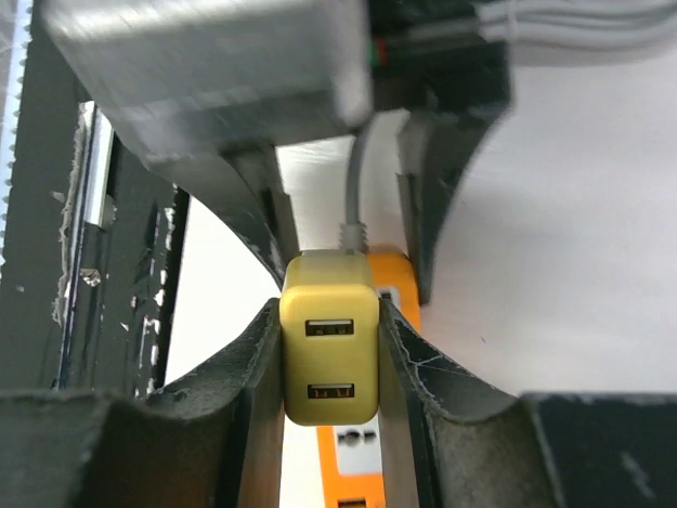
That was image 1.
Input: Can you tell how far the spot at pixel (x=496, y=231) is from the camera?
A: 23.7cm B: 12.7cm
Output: A: 23.7cm
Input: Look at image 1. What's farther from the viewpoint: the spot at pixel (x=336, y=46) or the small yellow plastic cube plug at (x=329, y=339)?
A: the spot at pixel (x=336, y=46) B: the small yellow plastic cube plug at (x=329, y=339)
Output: B: the small yellow plastic cube plug at (x=329, y=339)
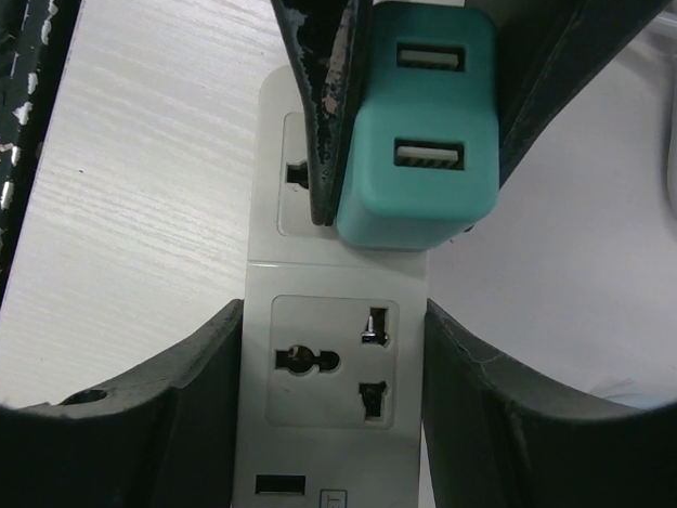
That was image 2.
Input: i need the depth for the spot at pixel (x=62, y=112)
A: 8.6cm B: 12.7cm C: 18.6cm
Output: C: 18.6cm
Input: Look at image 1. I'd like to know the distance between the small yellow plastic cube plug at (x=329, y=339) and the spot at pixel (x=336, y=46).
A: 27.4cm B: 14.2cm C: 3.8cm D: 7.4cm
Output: D: 7.4cm
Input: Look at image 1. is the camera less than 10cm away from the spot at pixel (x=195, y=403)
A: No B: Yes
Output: B: Yes
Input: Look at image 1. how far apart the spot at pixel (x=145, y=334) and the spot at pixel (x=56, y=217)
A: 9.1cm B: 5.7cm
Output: A: 9.1cm
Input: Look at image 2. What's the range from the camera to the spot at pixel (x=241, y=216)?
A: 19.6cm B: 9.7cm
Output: A: 19.6cm
